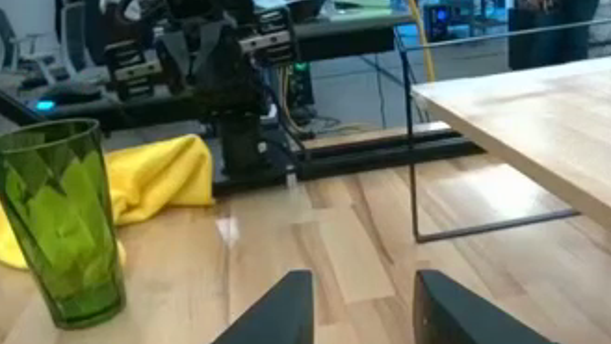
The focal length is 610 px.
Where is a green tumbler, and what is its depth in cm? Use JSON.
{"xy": [45, 160], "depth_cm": 44.5}
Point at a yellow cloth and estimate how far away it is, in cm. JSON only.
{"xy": [160, 173], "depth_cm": 70.9}
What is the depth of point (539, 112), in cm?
40.3
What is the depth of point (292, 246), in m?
0.600
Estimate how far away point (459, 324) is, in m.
0.083
